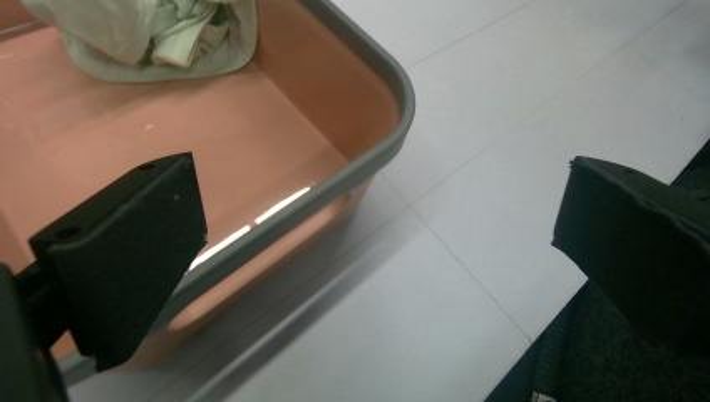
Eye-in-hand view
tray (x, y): x=394, y=92
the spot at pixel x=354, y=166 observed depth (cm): 14.0
